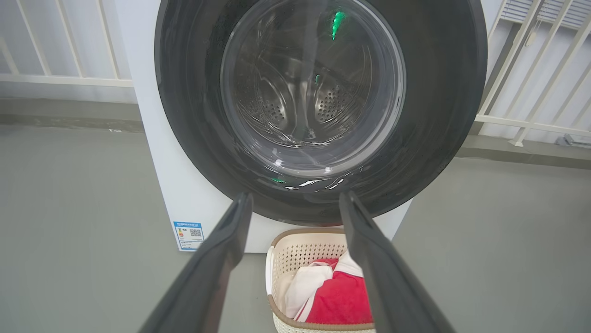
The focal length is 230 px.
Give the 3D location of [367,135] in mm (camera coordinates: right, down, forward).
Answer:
(155, -89, 484)

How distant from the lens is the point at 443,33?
1.106ft

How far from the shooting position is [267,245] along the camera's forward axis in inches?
25.16

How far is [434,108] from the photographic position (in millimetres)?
401

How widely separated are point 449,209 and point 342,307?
0.88 metres

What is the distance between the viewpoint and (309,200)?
496 millimetres

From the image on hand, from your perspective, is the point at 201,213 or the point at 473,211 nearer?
the point at 201,213

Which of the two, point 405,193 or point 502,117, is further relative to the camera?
point 502,117

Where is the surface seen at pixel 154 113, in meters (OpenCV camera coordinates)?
(-0.263, -0.116, 0.408)

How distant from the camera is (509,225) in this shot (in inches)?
41.79

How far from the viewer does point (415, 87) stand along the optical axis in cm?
40.2

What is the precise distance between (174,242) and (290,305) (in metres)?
0.37

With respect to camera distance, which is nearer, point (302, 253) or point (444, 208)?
point (302, 253)

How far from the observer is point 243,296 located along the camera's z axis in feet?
1.77

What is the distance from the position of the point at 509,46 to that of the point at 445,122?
1.61 m

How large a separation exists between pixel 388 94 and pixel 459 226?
85.4 centimetres

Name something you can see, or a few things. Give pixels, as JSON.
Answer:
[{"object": "door glass", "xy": [319, 92]}]

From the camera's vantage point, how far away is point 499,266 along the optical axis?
0.81 m
